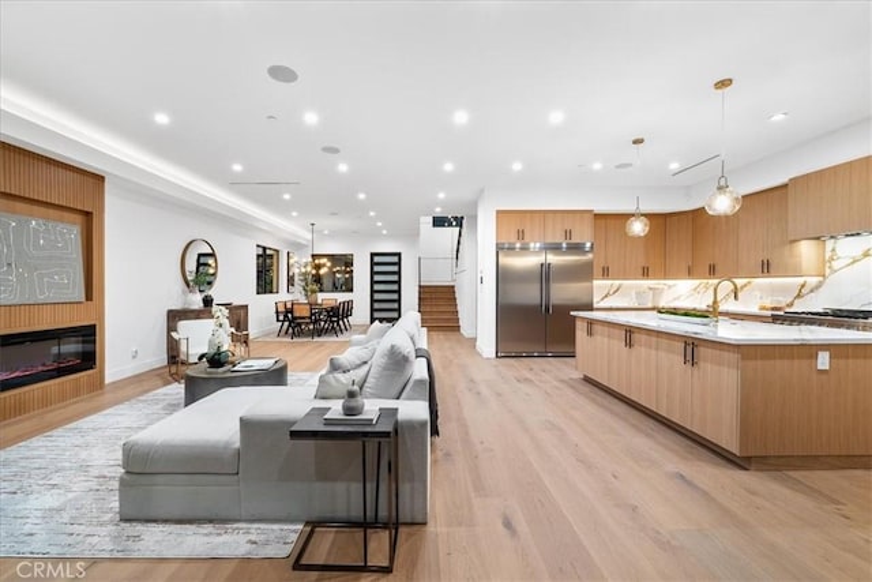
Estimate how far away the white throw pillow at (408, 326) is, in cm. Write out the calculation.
Edge pixels: (414, 311), (415, 346)
Physical span ≈ 35.1 cm
Span in the image = √((415 - 414)² + (346 - 311)²) = 35 px
Focal length ≈ 380 px
Depth = focal length × physical span / span in the image = 380 × 35.1 / 35 = 381.1 cm
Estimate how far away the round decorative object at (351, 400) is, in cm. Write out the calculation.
Edge pixels: (356, 384), (346, 416)
Physical span ≈ 16.5 cm
Span in the image = √((356 - 346)² + (416 - 384)²) = 34 px
Depth = focal length × physical span / span in the image = 380 × 16.5 / 34 = 184.4 cm
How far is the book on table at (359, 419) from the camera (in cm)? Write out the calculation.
Edge pixels: (324, 415), (379, 416)
Physical span ≈ 26.6 cm
Span in the image = √((379 - 324)² + (416 - 415)²) = 55 px
Depth = focal length × physical span / span in the image = 380 × 26.6 / 55 = 183.8 cm
